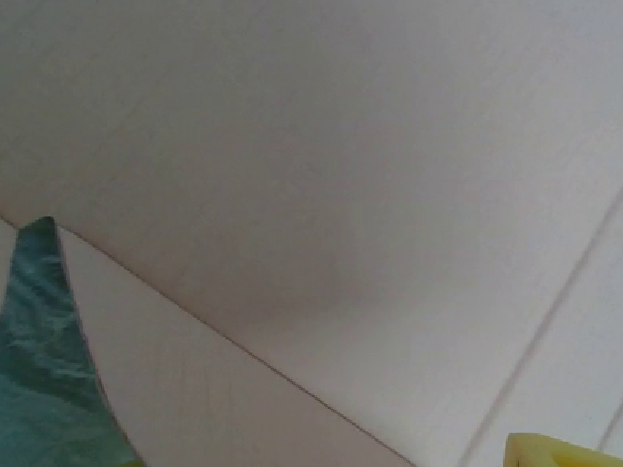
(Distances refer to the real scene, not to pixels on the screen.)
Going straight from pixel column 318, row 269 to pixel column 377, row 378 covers 3 centimeters.
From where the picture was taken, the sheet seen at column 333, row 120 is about 11 centimeters away.
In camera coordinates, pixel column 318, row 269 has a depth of 11 centimeters.
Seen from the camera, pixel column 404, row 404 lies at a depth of 13 centimeters.
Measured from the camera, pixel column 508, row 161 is 13 centimeters away.
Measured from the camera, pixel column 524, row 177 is 13 centimeters away.
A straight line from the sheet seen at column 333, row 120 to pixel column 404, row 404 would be 7 centimeters long.
